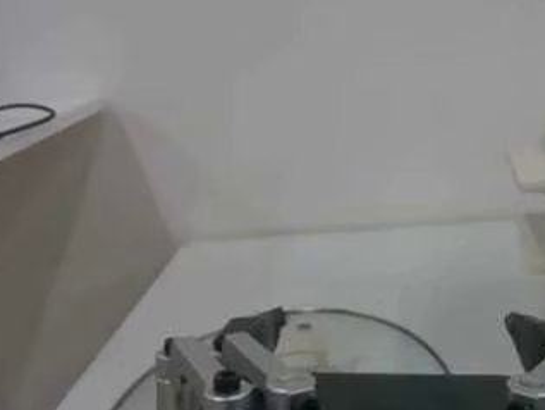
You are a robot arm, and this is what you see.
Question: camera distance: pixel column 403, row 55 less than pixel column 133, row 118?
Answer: Yes.

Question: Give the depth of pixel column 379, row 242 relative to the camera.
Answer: Around 71cm.

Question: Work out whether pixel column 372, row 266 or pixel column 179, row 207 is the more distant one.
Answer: Pixel column 179, row 207.

